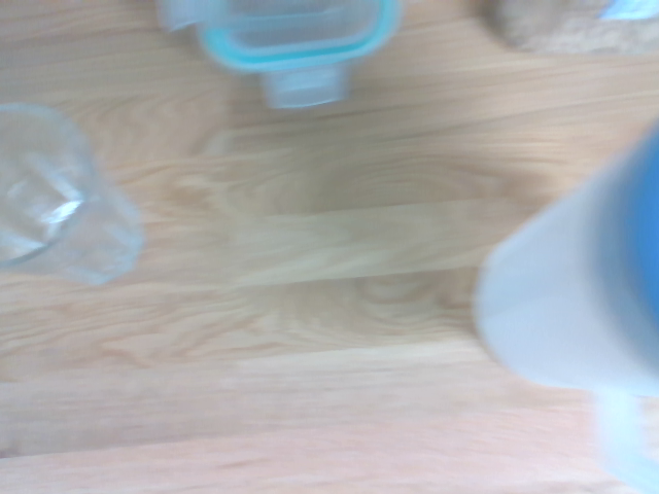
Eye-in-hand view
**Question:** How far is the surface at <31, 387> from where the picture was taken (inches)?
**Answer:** 16.7in

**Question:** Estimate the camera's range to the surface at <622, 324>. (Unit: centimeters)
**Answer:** 24.3cm

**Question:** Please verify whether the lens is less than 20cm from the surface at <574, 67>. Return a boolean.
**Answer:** false

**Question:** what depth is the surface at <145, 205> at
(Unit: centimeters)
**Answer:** 44.8cm

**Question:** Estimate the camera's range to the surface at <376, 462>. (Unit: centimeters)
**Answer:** 42.0cm

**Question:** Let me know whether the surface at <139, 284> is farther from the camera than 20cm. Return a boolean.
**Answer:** true

